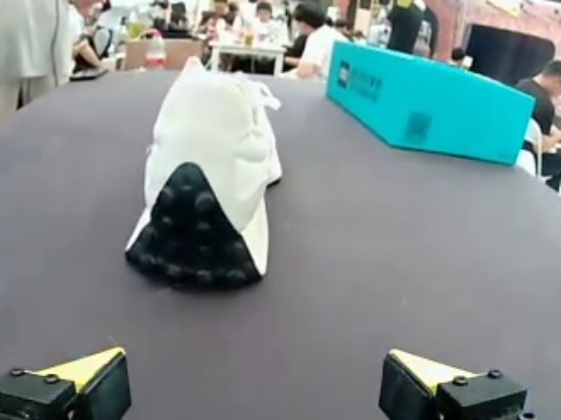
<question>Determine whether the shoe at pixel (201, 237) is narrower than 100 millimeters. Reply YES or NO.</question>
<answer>YES</answer>
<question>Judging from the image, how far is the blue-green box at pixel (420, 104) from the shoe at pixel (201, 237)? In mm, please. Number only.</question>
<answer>437</answer>
